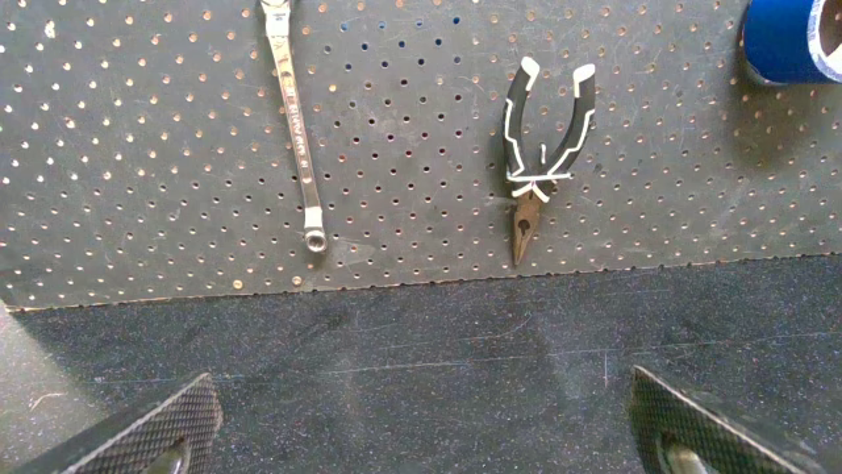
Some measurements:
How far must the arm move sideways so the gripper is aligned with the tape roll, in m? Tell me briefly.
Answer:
0.229 m right, roughly.
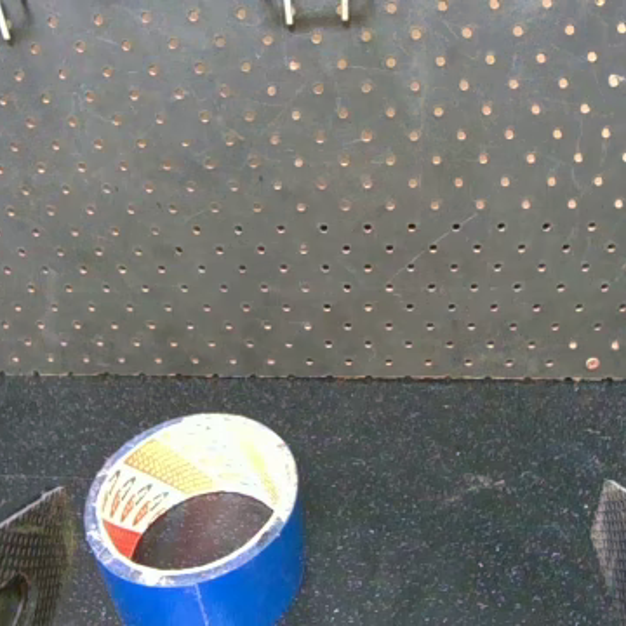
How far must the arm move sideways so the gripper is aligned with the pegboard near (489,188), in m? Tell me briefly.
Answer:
0.082 m right, roughly.
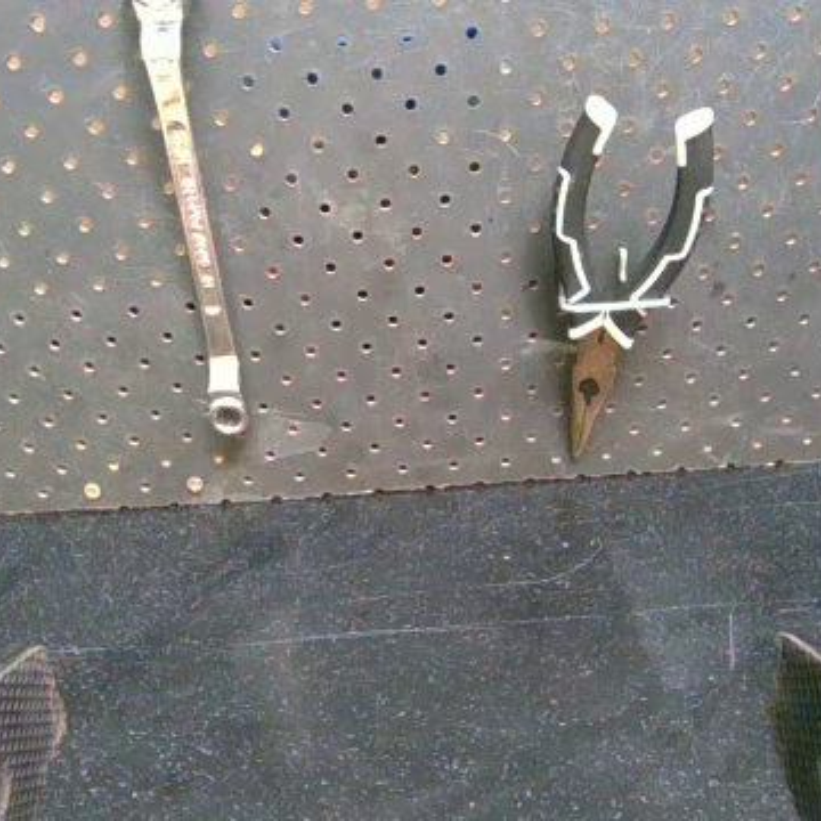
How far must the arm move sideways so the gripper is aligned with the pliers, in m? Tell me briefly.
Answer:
0.078 m right, roughly.
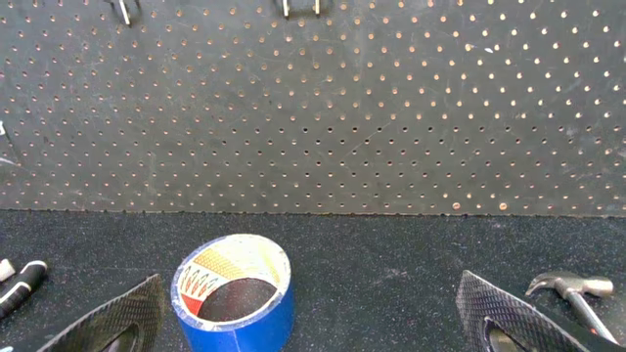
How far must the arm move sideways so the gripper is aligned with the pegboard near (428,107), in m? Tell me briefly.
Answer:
0.112 m right, roughly.
